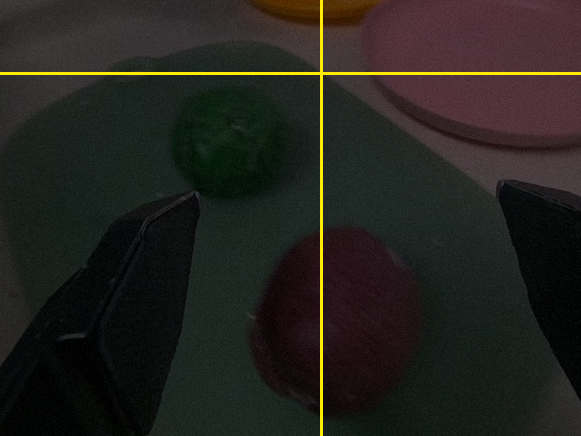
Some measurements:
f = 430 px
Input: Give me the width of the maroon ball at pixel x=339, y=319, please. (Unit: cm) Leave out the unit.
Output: 5.3
